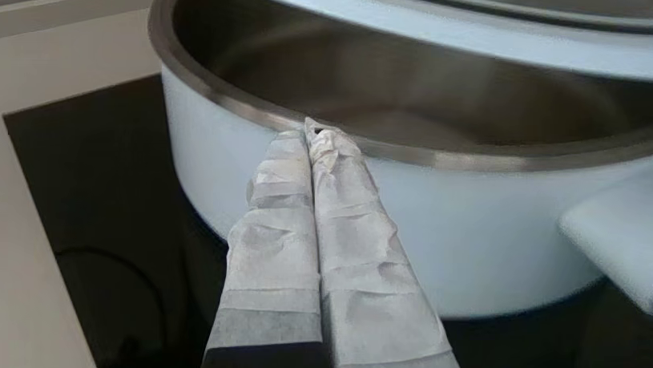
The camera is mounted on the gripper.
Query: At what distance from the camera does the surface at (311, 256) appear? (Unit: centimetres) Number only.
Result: 9.2
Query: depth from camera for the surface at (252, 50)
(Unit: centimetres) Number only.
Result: 43.1
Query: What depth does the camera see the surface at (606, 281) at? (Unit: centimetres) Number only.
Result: 30.3
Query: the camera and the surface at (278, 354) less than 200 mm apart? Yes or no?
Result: yes
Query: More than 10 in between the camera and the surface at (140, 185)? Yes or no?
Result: yes
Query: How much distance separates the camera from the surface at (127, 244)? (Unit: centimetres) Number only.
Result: 30.4
